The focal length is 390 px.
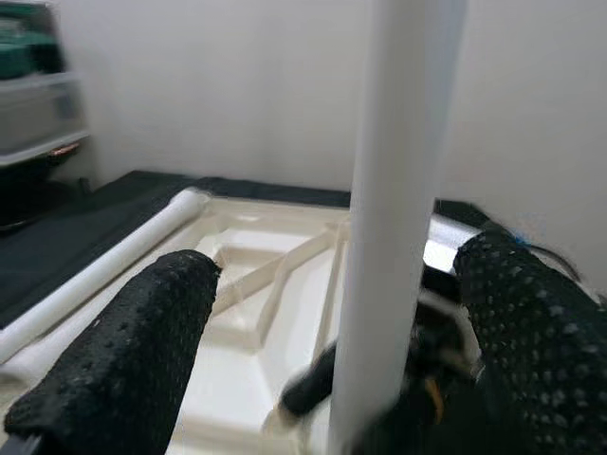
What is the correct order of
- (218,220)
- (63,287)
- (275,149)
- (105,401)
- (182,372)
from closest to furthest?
(105,401) < (182,372) < (63,287) < (218,220) < (275,149)

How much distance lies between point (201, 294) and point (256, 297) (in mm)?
400

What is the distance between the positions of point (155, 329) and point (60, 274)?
613 mm

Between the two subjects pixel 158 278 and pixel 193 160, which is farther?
pixel 193 160

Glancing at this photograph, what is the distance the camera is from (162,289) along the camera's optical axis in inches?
2.96

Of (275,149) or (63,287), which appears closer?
(63,287)

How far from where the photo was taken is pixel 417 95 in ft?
0.324

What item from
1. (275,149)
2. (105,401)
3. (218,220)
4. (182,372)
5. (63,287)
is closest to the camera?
(105,401)

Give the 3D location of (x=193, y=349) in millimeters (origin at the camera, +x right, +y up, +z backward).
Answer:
(-24, -26, -82)

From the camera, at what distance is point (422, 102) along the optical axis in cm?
10.2

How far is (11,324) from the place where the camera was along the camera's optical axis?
0.407 meters

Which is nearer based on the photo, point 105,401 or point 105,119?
point 105,401

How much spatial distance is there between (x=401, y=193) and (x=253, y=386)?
31.0 cm

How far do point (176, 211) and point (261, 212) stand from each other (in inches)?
5.97

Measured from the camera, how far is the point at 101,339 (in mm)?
62

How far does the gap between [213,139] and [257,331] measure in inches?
21.51

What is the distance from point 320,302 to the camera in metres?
0.474

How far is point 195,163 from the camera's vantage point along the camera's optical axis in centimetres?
88.3

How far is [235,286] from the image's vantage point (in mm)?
501

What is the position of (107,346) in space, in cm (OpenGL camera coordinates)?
(-3.2, -1.9, -6.2)

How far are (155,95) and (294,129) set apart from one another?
314mm

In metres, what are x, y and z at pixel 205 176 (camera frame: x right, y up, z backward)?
(-0.233, 0.120, -0.893)

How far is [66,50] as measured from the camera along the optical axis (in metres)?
0.828
